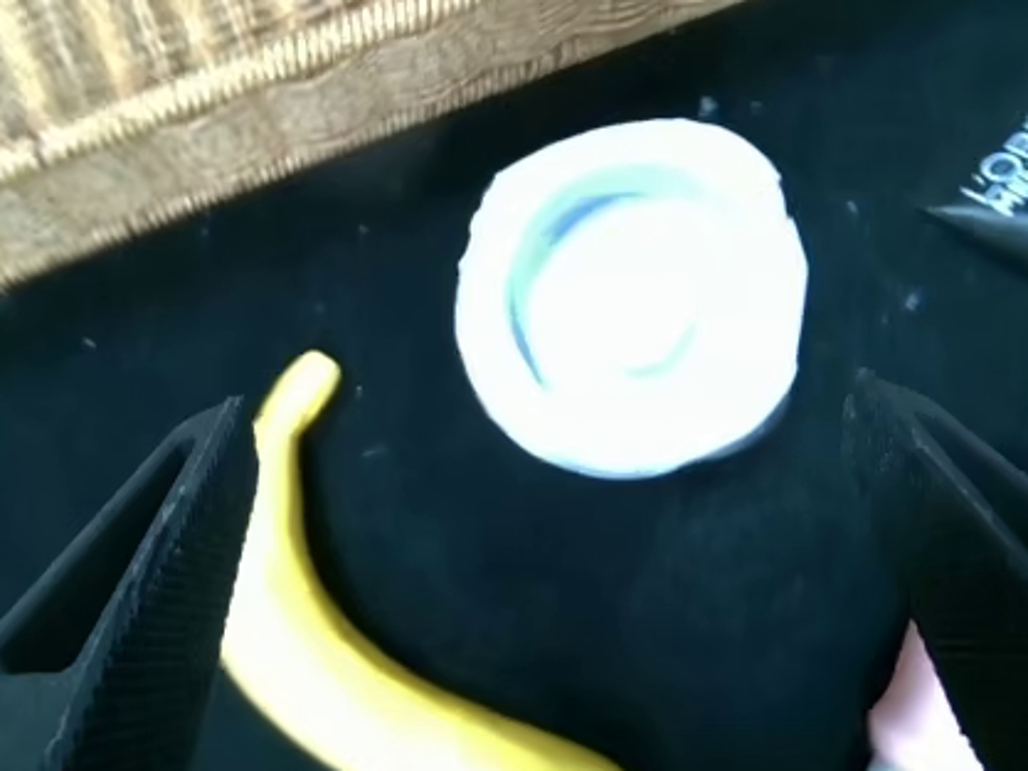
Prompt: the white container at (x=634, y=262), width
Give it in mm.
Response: about 97 mm

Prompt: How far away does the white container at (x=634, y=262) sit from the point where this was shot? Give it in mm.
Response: about 230 mm

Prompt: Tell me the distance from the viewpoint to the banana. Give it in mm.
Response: about 228 mm

